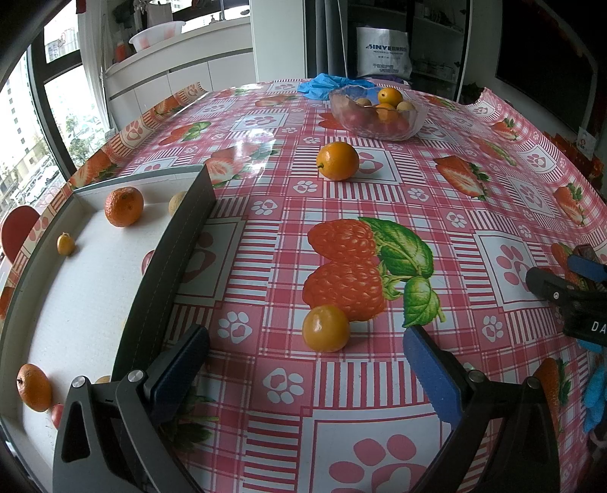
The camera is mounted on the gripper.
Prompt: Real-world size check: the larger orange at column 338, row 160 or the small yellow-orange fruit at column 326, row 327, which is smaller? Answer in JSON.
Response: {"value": "small yellow-orange fruit"}

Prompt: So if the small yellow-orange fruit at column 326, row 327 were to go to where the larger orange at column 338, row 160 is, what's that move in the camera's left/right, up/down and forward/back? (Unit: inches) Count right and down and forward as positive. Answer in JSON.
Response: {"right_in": 1, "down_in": -4, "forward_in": 3}

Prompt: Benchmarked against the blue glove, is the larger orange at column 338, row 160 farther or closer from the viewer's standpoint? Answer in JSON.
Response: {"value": "closer"}

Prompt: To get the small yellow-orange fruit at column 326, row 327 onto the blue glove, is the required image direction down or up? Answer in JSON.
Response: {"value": "up"}

